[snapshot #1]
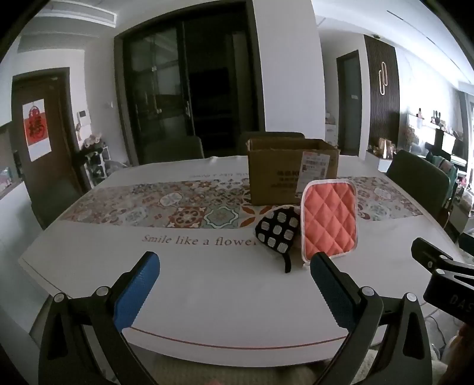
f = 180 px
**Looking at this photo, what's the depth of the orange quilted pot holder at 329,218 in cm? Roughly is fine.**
The z-distance from the camera to the orange quilted pot holder at 329,218 is 30 cm.

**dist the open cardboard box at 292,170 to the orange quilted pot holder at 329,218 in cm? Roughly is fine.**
From the open cardboard box at 292,170 to the orange quilted pot holder at 329,218 it is 17 cm.

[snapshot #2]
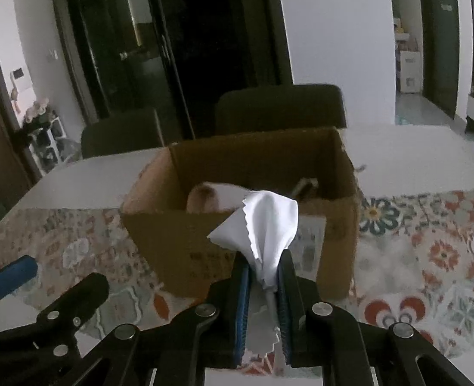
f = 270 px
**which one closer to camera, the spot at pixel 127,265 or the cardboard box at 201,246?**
Comparing how far the spot at pixel 127,265 and the cardboard box at 201,246 are from the camera, the nearer is the cardboard box at 201,246.

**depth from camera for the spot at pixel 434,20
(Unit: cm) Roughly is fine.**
The distance between the lens and the spot at pixel 434,20 is 203 cm.

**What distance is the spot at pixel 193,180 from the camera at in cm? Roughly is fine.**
Looking through the camera, the spot at pixel 193,180 is about 39 cm away.

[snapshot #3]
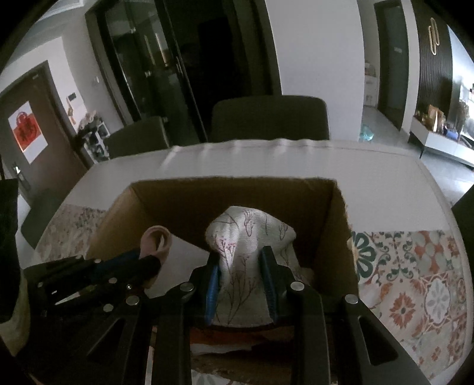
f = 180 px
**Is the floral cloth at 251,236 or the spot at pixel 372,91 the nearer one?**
Of the spot at pixel 372,91 and the floral cloth at 251,236, the one nearer the lens is the floral cloth at 251,236.

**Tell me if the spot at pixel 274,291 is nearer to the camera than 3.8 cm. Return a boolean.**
false

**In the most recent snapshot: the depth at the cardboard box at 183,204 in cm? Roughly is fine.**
The picture puts the cardboard box at 183,204 at a depth of 20 cm.

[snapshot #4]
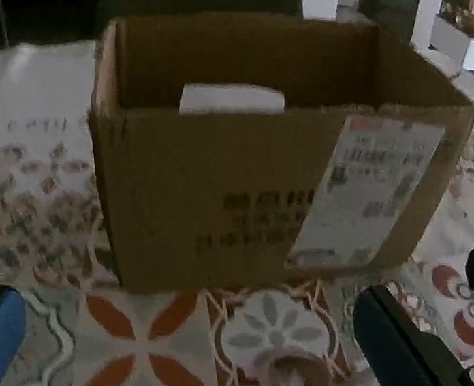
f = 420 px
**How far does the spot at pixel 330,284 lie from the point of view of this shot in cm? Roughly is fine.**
Along the camera's viewing axis, the spot at pixel 330,284 is 32 cm out.

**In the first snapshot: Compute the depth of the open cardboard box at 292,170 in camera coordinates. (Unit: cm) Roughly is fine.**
From the lens, the open cardboard box at 292,170 is about 43 cm away.

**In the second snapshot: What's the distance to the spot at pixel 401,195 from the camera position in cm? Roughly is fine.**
The camera is separated from the spot at pixel 401,195 by 39 cm.

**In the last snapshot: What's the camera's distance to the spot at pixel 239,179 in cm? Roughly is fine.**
Seen from the camera, the spot at pixel 239,179 lies at a depth of 23 cm.

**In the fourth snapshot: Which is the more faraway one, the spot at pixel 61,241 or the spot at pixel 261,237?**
For the spot at pixel 61,241 versus the spot at pixel 261,237, the deeper object is the spot at pixel 61,241.

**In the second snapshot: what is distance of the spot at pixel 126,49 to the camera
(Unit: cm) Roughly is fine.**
Looking through the camera, the spot at pixel 126,49 is about 154 cm away.

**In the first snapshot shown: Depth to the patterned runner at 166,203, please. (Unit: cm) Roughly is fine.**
The distance from the camera to the patterned runner at 166,203 is 55 cm.

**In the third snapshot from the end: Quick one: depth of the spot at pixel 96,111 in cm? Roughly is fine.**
The camera is separated from the spot at pixel 96,111 by 184 cm.

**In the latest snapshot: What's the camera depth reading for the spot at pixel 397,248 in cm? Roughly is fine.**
The range from the camera to the spot at pixel 397,248 is 31 cm.

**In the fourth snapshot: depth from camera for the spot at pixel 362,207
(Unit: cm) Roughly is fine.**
Seen from the camera, the spot at pixel 362,207 lies at a depth of 27 cm.

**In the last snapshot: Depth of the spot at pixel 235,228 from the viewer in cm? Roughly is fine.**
In camera coordinates, the spot at pixel 235,228 has a depth of 26 cm.

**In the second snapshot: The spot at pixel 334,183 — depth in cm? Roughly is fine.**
The camera depth at the spot at pixel 334,183 is 34 cm.

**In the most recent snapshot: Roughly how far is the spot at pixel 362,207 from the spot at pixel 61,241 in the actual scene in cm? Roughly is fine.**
The segment joining the spot at pixel 362,207 and the spot at pixel 61,241 has a length of 23 cm.

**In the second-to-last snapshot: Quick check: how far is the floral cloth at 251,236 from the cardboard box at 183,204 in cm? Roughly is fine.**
The Euclidean distance from the floral cloth at 251,236 to the cardboard box at 183,204 measures 11 cm.

